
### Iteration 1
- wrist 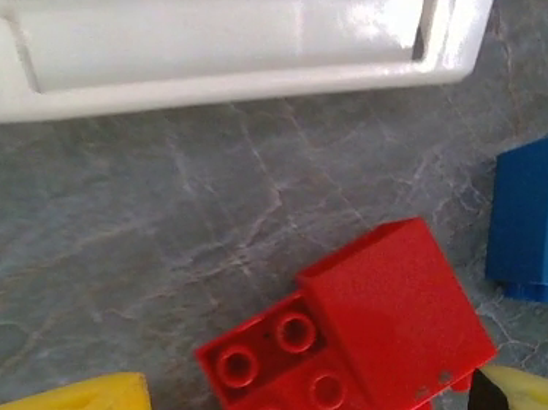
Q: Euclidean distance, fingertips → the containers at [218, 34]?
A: 7.9 cm in a straight line.

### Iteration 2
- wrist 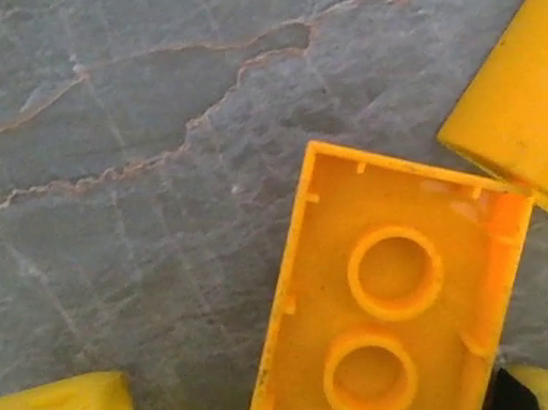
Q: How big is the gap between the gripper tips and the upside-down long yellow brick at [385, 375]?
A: The gap is 1.7 cm.
